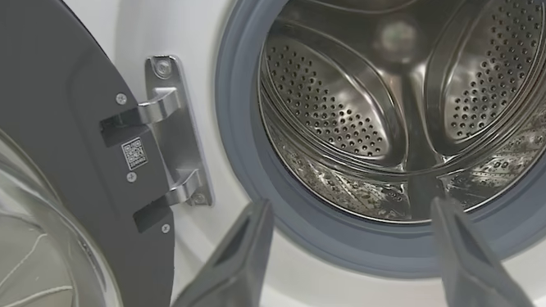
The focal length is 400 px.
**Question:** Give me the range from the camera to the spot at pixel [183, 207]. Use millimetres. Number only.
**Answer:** 421

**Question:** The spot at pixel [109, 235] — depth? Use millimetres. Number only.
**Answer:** 320

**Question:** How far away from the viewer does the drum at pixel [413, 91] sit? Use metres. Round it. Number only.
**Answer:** 0.70

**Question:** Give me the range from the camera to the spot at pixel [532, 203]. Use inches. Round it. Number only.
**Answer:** 14

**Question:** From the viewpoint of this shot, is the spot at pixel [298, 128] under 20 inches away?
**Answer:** No

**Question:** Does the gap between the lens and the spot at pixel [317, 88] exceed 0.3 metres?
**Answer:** Yes

